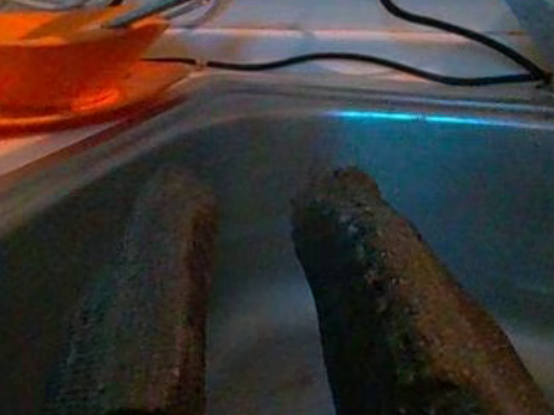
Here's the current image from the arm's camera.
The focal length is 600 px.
Input: what is distance between pixel column 450, row 112 and pixel column 221, row 144
A. 6.0 inches
B. 1.6 inches
C. 3.1 inches
Output: A
Input: Please tell me the depth of pixel column 450, row 112 as seen from the camera.
A. 15.9 inches
B. 8.6 inches
Output: A
Input: Q: distance between pixel column 255, row 105 and pixel column 442, row 146?
A. 9.1 inches
B. 5.1 inches
Output: B
